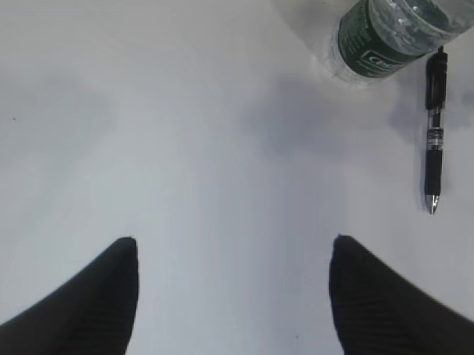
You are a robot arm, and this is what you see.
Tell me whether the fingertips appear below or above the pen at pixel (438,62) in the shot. Below
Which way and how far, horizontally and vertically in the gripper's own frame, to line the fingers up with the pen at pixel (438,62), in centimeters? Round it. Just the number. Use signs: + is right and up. [18, 3]
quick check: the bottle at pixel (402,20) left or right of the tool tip right
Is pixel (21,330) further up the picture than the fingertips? No
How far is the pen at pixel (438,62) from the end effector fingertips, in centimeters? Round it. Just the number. 31
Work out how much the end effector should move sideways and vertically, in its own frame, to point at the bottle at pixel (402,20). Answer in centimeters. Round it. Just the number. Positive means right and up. [10, 7]
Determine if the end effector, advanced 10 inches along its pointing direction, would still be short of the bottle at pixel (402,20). No
